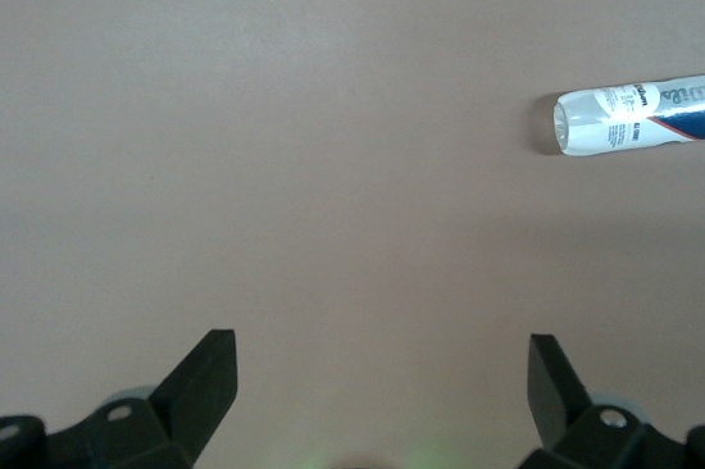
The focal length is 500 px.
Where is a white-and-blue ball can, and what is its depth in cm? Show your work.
Position in the image: (660, 113)
Edge pixels: (655, 82), (663, 142)
Size in pixels = √((663 - 655)² + (142 - 82)²) = 61 px
Actual size ≈ 6.7 cm
Depth = focal length × actual size / size in pixels = 500 × 6.7 / 61 = 54.9 cm
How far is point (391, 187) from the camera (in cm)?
62.8
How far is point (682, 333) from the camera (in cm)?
65.9
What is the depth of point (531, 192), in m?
0.628
